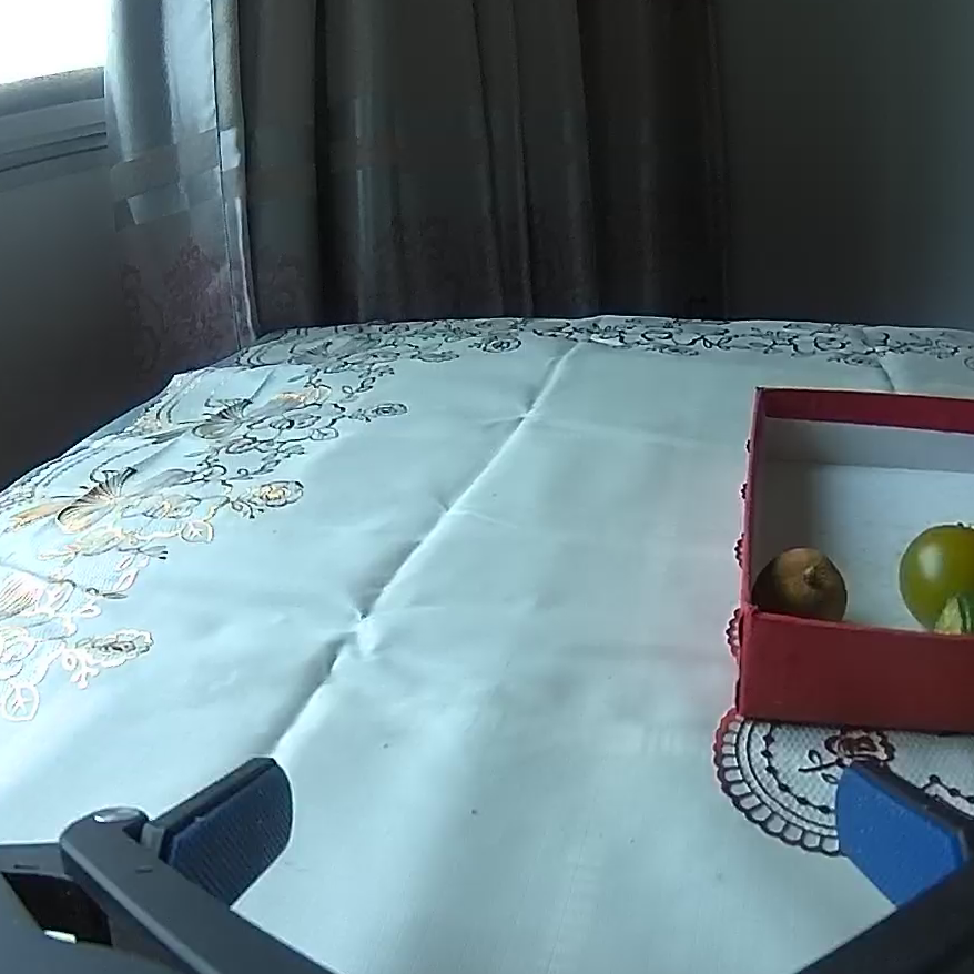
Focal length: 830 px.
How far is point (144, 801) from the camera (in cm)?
19.6
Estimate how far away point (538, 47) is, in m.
0.82
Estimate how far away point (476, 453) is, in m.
0.40
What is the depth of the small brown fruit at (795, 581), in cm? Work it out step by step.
Real span ≈ 2.7 cm
Opposite edges: (756, 578), (846, 586)
Apparent span = √((846 - 756)² + (586 - 578)²) = 90 px
Depth = focal length · real span / apparent span = 830 · 2.7 / 90 = 24.9 cm
